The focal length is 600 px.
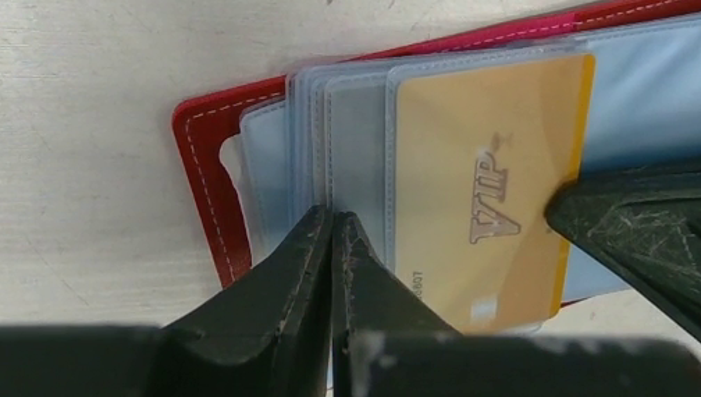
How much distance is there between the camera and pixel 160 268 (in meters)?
0.157

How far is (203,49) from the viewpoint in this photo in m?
0.128

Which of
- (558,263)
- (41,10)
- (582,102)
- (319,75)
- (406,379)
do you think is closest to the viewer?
(406,379)

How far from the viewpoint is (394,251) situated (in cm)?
16.1

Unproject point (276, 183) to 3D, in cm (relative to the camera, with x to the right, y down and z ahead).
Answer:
(-1.8, -0.4, 14.8)

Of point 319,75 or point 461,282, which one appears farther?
point 461,282

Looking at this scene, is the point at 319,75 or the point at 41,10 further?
the point at 319,75

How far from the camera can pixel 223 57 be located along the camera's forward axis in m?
0.131

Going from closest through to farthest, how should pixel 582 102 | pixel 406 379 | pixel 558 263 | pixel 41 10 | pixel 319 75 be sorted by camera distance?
pixel 406 379 → pixel 41 10 → pixel 319 75 → pixel 582 102 → pixel 558 263

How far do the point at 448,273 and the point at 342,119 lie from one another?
0.190 ft

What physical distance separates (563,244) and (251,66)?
4.21 inches

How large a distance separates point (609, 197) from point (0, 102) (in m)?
0.148

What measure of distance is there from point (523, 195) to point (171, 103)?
0.315ft

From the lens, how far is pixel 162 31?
0.406 feet

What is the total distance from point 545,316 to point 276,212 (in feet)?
0.312

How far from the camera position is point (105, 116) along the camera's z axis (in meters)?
0.130

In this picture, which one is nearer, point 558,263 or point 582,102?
point 582,102

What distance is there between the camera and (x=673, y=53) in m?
0.159

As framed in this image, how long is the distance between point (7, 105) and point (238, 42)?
0.049 meters

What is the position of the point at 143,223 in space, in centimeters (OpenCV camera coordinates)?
(-5.0, 0.6, 14.8)

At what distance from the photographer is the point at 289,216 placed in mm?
154

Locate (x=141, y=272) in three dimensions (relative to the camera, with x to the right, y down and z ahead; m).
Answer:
(-0.053, 0.019, 0.155)

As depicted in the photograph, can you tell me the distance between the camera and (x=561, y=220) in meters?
0.168
